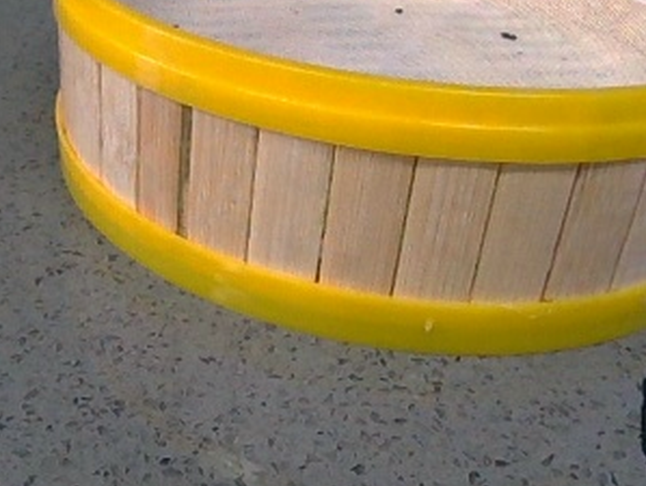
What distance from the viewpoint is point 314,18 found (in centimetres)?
33.0

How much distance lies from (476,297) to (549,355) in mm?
28

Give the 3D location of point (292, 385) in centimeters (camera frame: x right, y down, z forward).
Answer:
(-0.7, 3.2, 19.8)

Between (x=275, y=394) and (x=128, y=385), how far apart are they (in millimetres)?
33

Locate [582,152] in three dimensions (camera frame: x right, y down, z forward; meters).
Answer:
(0.053, -0.019, 0.188)

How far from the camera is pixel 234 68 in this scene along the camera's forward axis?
18.6cm

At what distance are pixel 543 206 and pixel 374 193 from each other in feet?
0.12

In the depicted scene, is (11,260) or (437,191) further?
(11,260)

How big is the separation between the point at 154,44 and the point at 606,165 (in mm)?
102

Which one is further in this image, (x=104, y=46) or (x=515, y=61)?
(x=515, y=61)

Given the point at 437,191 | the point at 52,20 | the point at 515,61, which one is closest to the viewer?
the point at 437,191

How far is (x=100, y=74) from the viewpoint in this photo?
210 mm

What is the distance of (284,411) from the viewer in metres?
0.19

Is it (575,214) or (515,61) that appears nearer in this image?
(575,214)

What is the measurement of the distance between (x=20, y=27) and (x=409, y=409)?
265 millimetres

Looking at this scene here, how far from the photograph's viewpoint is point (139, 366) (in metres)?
0.20

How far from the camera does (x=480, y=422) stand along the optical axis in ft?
0.65

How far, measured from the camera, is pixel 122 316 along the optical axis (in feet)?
0.69

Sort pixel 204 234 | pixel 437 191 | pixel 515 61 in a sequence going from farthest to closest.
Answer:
pixel 515 61
pixel 204 234
pixel 437 191

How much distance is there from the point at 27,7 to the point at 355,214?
26.6 cm

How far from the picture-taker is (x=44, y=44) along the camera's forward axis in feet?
1.16

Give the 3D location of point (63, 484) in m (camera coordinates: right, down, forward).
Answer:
(-0.050, 0.047, 0.164)

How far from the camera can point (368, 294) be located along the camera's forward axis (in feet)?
0.67
